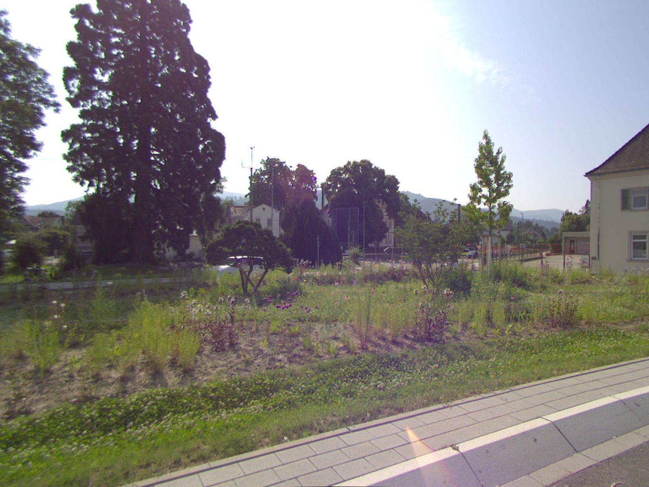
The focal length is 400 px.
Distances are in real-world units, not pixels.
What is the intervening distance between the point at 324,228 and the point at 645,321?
36.7 meters

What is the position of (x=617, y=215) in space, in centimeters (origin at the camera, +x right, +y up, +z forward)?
(2478, 230, 3277)

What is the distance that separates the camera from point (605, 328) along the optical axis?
23.0 feet

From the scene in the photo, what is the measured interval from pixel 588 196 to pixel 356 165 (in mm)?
46728

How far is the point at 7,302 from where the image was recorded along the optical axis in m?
10.1

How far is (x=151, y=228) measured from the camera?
1563 inches

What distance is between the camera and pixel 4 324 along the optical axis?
7136 mm

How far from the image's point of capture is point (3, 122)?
24122 mm

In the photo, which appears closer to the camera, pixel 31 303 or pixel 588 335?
pixel 588 335

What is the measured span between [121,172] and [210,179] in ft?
29.9

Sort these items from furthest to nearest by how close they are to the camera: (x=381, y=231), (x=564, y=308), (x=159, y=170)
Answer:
(x=381, y=231), (x=159, y=170), (x=564, y=308)

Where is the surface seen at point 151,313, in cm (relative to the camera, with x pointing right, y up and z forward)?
(-274, -106, 645)

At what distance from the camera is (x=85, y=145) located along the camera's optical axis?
31.6 m

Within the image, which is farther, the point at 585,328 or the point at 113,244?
the point at 113,244

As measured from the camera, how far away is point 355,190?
7729 centimetres

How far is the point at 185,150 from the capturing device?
34881 mm

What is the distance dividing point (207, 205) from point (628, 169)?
3686 centimetres

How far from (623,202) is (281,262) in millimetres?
33182

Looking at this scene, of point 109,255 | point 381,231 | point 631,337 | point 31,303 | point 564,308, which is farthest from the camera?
point 381,231

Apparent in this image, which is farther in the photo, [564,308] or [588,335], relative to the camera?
[564,308]

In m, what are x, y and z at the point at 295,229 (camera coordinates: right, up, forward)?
(-3.07, 1.42, 42.72)

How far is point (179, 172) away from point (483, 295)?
31125 millimetres

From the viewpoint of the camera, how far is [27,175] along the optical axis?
2513cm
